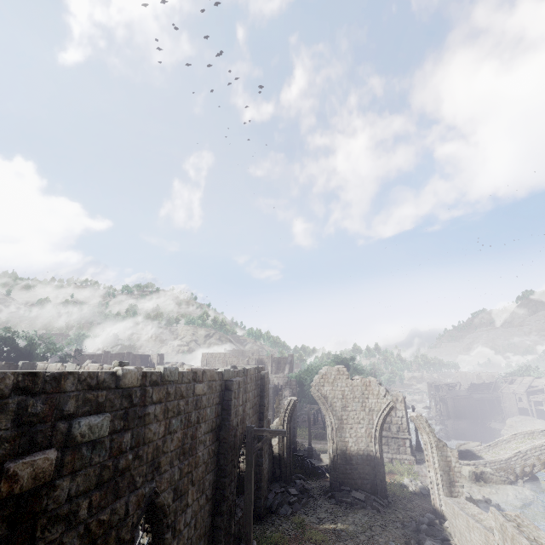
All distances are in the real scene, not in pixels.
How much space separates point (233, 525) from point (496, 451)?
31221 mm

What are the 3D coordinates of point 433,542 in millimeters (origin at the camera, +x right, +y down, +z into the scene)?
(6861, 11459, 11586)

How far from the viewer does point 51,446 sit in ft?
13.9

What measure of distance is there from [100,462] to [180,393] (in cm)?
276

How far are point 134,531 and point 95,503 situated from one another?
1.37m

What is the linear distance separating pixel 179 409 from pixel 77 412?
10.9 feet

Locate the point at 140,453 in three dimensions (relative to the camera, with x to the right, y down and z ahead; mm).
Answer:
(-2938, 4041, 6086)

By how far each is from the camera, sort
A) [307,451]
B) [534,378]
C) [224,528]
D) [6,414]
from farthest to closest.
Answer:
[534,378]
[307,451]
[224,528]
[6,414]

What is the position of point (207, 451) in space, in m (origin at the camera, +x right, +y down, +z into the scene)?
(-2.19, 6.01, 9.14)

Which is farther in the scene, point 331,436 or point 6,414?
point 331,436

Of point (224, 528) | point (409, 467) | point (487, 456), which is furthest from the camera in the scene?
point (487, 456)

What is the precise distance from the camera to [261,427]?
15.1 metres

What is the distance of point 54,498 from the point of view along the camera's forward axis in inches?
165

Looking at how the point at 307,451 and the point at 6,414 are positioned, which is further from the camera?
the point at 307,451

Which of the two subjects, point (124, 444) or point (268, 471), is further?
point (268, 471)

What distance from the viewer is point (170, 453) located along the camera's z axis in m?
7.19

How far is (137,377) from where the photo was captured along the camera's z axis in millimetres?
5961

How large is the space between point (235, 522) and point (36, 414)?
1102 cm

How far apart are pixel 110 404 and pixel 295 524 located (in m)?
13.4

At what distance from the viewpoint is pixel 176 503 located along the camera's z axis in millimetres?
7180

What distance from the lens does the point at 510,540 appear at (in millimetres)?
7301

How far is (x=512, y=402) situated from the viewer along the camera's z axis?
6131cm

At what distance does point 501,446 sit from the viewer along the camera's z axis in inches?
1108
